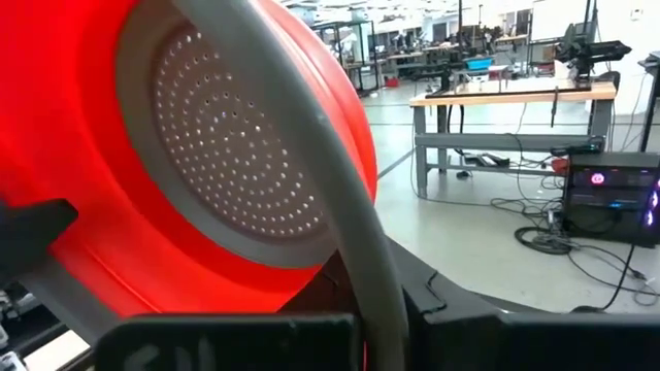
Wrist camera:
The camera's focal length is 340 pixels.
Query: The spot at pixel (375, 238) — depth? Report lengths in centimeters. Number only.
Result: 6
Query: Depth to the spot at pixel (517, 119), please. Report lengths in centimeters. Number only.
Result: 290
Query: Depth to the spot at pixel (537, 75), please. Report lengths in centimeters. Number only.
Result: 261
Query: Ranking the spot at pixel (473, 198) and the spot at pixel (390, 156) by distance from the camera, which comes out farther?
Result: spot at pixel (390, 156)
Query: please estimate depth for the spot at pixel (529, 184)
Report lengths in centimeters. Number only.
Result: 272
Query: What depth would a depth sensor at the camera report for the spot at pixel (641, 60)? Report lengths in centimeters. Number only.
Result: 227
